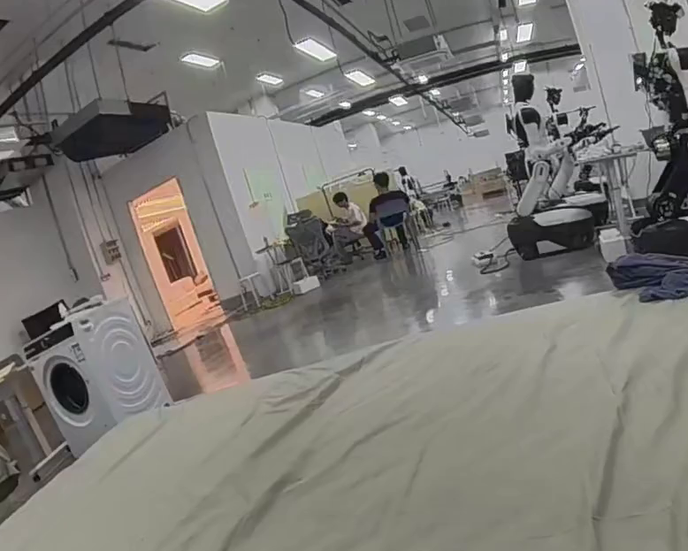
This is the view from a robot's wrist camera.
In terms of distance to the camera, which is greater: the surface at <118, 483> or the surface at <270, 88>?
the surface at <270, 88>
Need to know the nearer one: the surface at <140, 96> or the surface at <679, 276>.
the surface at <679, 276>
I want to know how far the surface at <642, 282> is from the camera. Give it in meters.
0.985m
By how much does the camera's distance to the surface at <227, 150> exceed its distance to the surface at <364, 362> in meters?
6.426m
